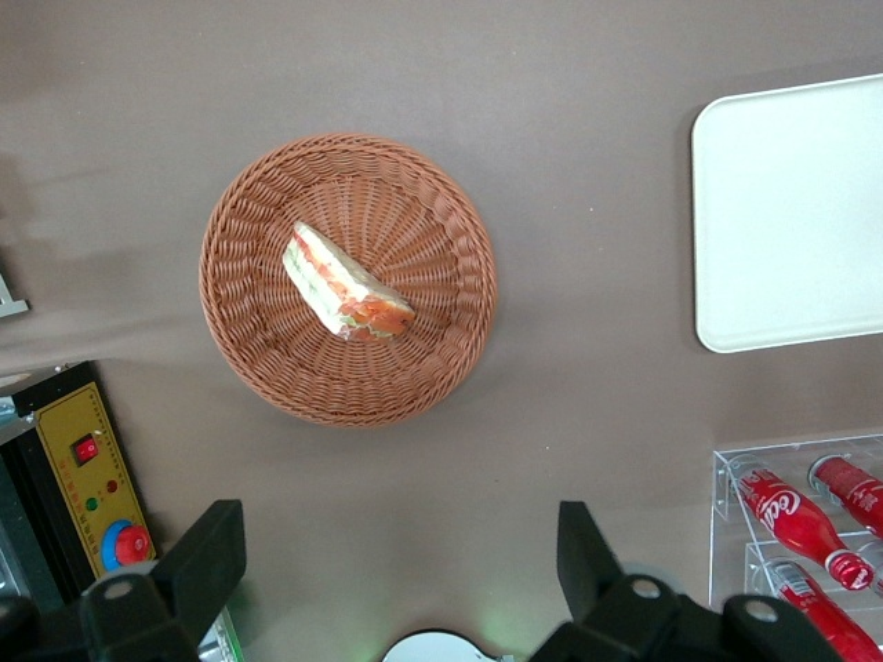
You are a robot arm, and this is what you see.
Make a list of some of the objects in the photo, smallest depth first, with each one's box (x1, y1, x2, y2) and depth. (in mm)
sandwich: [283, 221, 415, 342]; 460 mm
red soda bottle: [727, 454, 873, 590]; 524 mm
black and yellow machine: [0, 361, 156, 611]; 528 mm
wicker basket: [200, 134, 497, 428]; 546 mm
white tray: [693, 74, 883, 352]; 548 mm
red soda bottle: [753, 559, 883, 662]; 550 mm
red soda bottle: [808, 455, 883, 536]; 606 mm
clear plastic bin: [709, 436, 883, 644]; 657 mm

